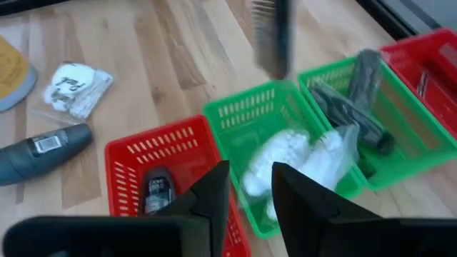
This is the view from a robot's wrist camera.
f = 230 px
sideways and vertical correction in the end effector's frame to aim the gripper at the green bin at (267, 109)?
4.0 cm to the right, 2.9 cm down

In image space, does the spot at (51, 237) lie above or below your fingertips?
Below

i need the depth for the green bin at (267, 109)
About 31.3 cm

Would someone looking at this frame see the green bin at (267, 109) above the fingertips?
Yes

